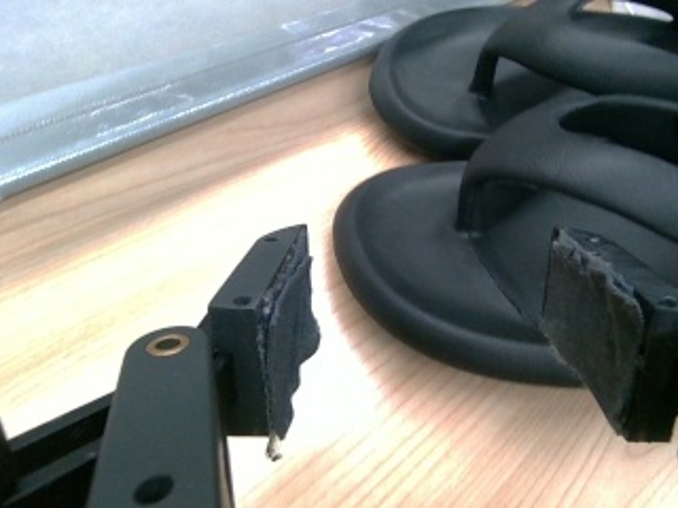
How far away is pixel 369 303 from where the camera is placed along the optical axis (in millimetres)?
174

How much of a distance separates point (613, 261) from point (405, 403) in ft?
0.362

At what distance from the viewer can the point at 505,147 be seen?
0.168 m

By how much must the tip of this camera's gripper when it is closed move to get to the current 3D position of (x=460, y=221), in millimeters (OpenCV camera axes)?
(30, -16, 77)

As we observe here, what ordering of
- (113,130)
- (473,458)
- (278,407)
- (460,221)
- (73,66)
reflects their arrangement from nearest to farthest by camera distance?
(278,407) → (473,458) → (460,221) → (113,130) → (73,66)

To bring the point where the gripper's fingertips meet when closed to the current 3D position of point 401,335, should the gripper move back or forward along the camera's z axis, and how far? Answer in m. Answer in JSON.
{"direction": "forward", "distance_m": 0.056}

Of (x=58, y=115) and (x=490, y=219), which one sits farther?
(x=58, y=115)

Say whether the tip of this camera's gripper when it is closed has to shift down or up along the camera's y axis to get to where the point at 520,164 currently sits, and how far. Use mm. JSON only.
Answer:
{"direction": "up", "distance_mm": 35}

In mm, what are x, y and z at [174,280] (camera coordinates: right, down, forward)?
(-64, 11, 189)

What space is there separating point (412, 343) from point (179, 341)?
106 millimetres

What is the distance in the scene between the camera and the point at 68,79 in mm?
230

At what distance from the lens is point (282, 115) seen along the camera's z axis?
9.60 inches

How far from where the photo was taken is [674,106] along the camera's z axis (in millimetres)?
171

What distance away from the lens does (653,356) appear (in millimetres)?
69

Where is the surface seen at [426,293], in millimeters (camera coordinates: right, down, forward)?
(33, 14, 167)

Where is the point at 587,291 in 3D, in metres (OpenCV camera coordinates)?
(0.048, 0.007, 0.084)

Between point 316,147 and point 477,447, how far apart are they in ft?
0.514

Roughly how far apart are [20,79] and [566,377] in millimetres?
266

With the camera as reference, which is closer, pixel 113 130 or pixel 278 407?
pixel 278 407

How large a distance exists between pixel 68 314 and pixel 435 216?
5.72 inches

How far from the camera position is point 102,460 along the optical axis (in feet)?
0.172

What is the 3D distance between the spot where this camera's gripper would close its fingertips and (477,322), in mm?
59

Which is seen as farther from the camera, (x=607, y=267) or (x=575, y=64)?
(x=575, y=64)

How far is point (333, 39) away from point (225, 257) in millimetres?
158

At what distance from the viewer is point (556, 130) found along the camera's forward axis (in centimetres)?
16.5

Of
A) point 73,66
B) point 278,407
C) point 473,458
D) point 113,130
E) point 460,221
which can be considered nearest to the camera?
point 278,407

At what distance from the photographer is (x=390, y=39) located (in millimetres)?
265
